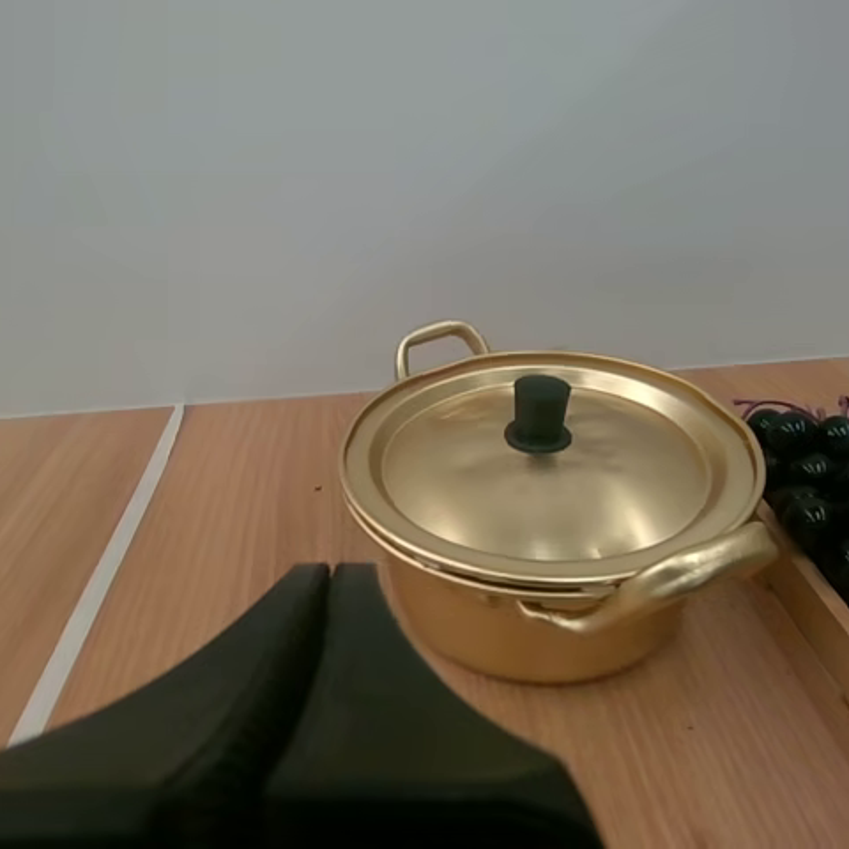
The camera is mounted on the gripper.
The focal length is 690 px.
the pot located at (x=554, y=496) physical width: 6.2 inches
